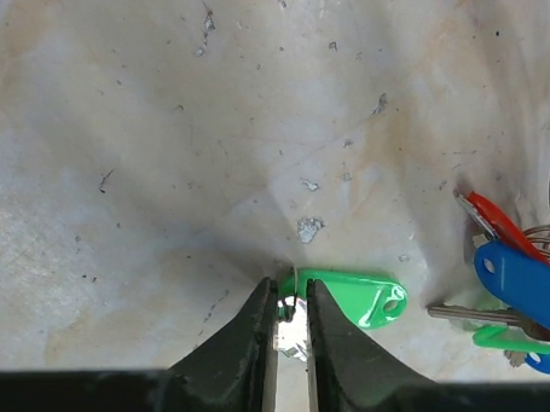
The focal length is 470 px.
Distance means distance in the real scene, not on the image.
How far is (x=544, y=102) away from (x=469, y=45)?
0.037 metres

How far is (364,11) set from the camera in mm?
128

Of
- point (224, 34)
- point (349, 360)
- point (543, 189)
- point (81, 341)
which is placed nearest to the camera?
point (349, 360)

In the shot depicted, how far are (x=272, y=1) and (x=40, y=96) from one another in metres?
0.061

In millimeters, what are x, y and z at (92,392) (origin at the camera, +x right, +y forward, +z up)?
(-13, 34, -13)

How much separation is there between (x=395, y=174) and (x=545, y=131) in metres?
0.057

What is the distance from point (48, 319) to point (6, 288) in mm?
15

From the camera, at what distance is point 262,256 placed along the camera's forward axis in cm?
14.8

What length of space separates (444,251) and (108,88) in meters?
0.122

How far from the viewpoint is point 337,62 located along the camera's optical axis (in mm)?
131

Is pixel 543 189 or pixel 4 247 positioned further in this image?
pixel 543 189

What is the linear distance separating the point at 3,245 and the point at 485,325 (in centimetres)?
16.7

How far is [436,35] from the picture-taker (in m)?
0.136

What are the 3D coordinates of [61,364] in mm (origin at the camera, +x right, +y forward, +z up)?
(-66, 144, -49)

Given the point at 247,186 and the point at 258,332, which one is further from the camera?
the point at 247,186

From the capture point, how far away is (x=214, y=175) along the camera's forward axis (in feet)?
0.440

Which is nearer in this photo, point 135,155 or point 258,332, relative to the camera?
point 258,332

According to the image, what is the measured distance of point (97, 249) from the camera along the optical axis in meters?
0.133

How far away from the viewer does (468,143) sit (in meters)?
0.152

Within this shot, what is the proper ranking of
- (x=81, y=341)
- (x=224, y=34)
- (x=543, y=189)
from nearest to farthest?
(x=224, y=34)
(x=81, y=341)
(x=543, y=189)

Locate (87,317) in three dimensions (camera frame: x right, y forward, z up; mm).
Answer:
(-56, 140, -33)

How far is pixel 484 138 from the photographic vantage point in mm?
153

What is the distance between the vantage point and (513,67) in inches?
5.76
